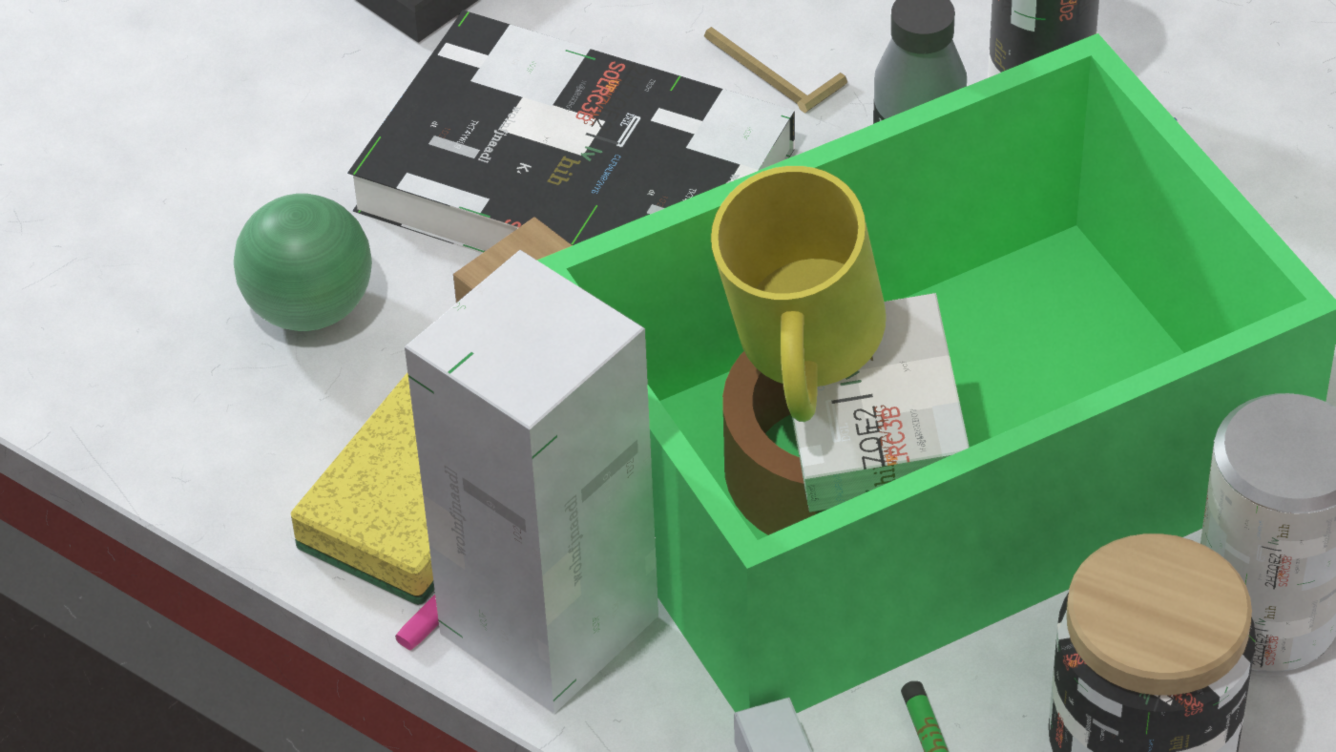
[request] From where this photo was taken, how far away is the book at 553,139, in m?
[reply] 1.80
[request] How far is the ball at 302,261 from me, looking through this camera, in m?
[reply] 1.71
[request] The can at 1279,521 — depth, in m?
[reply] 1.52
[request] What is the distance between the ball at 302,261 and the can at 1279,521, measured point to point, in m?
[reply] 0.48
